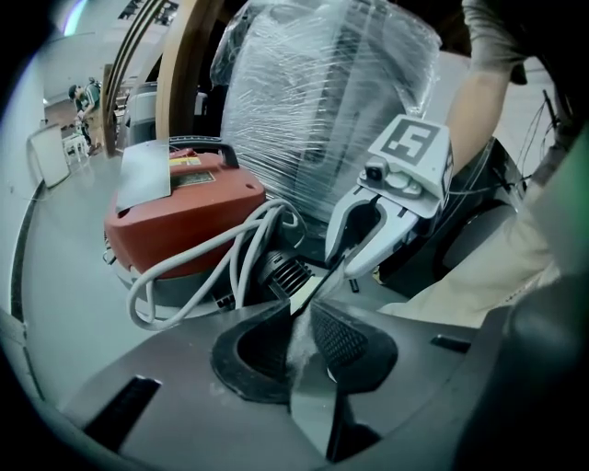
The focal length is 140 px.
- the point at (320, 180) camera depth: 39.1 centimeters
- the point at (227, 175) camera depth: 15.0 centimeters
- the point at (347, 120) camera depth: 28.2 centimeters
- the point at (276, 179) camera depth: 41.7 centimeters
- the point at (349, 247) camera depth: 17.3 centimeters
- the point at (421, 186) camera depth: 10.7 centimeters
